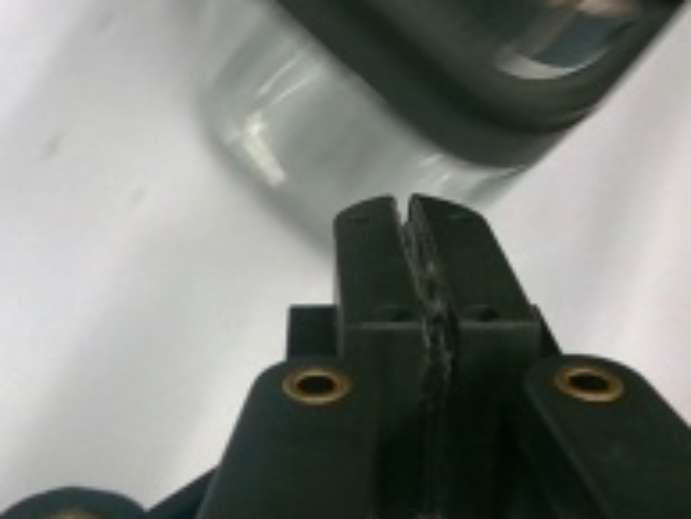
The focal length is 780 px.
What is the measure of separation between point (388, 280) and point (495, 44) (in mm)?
46

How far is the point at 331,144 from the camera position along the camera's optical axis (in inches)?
7.85

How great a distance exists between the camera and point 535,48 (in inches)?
4.59

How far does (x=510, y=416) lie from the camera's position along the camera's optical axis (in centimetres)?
7.7

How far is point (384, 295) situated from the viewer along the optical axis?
0.087 meters

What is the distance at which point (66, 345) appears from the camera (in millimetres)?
169

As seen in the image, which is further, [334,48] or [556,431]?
[334,48]

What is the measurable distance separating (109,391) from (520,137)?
0.105 metres

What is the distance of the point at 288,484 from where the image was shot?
6.1 cm

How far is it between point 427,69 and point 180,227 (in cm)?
8.8

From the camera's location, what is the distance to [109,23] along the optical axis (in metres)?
0.196

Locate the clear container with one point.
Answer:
(374,116)

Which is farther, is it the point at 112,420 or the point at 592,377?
the point at 112,420

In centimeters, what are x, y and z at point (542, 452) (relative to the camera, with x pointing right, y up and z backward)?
(1.7, -1.7, -6.8)

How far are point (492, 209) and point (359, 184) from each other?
36mm

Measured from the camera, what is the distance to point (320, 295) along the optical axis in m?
0.187

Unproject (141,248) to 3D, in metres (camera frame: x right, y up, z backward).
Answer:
(-0.047, 0.002, -0.180)

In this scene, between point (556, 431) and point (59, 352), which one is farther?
point (59, 352)
